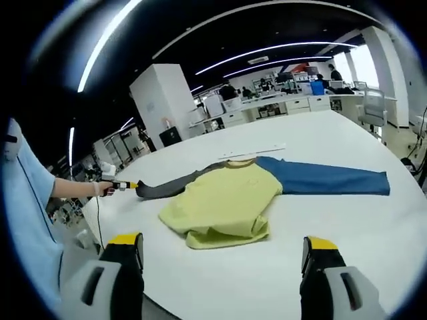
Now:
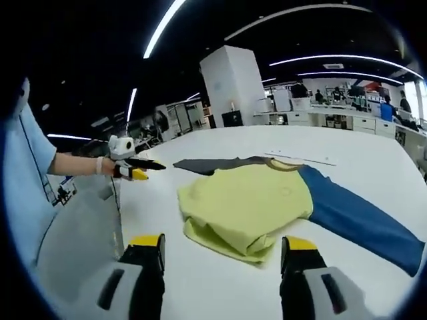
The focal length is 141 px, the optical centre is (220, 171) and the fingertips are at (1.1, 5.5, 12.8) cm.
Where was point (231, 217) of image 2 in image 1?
[224, 216]
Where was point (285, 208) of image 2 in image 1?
[261, 193]
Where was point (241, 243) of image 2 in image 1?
[245, 229]
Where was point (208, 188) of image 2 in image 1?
[187, 202]
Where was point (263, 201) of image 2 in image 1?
[240, 195]
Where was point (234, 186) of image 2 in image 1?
[209, 193]
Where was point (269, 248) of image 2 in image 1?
[266, 223]
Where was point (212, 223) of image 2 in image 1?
[212, 225]
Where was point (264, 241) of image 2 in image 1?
[261, 219]
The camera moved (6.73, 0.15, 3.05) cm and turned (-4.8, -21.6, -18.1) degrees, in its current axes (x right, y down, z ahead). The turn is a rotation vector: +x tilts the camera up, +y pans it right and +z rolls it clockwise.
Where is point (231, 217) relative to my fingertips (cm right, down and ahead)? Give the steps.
Match in image 1: (224, 216)
Lens distortion: small
Without the rotation = (224, 216) rotated by (4.8, 21.6, 18.1) degrees = (265, 213)
Disparity in x = 265 - 231 = 34 px
Pixels from centre = 265 - 220 = 45 px
Depth = (focal length * move right - pixels from centre * move ahead) / disparity = (141 * 6.73 - 45 * 3.05) / 34 = (948.93 - 137.25) / 34 = 811.68 / 34 = 23.9 cm
Right of the camera ~ 1.8 cm
Down from the camera ~ 8.2 cm
From the fingertips = (right, down, depth) - fingertips = (1.8, 8.2, 23.9) - (1.1, 5.5, 12.8) = (0.7, 2.7, 11.1) cm
If I closed now, would that point be between the fingertips? no
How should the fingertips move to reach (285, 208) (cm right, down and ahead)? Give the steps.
Match in image 1: (261, 193)
Lens distortion: too large to triangulate
Depth ~ 24.5 cm
Right of the camera ~ 12.4 cm
Down from the camera ~ 7.1 cm
From the fingertips = (right, down, depth) - fingertips = (12.4, 7.1, 24.5) - (1.1, 5.5, 12.8) = (11.3, 1.6, 11.7) cm
If I closed now, would that point be between the fingertips? no
